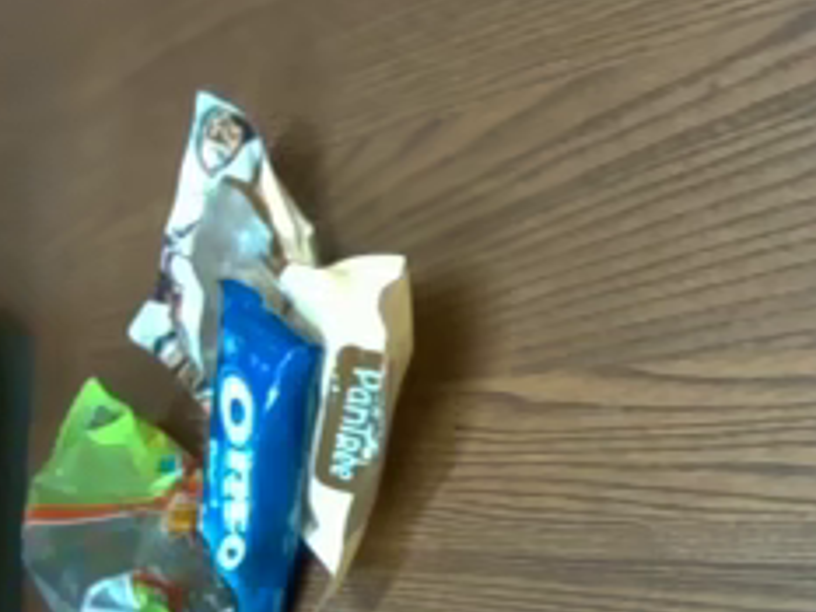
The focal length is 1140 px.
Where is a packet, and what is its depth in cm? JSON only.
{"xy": [267, 358], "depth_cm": 46.6}
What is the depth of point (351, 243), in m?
0.536
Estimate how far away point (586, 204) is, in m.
0.451
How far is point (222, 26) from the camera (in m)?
0.612
